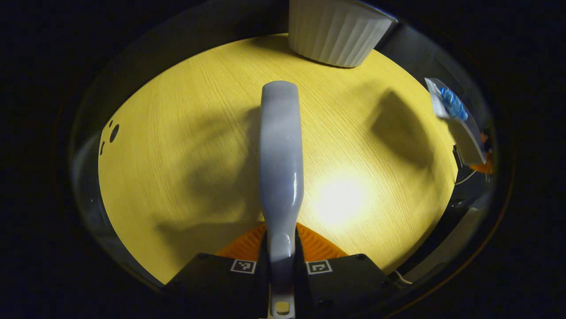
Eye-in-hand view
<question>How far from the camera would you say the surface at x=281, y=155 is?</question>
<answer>89 mm.</answer>
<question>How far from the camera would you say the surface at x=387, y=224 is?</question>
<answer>131 mm.</answer>
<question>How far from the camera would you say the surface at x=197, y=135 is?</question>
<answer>137 mm.</answer>
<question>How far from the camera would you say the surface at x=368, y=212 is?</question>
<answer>133 mm.</answer>
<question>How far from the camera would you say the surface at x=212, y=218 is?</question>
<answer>118 mm.</answer>
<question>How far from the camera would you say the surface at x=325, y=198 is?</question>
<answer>133 mm.</answer>
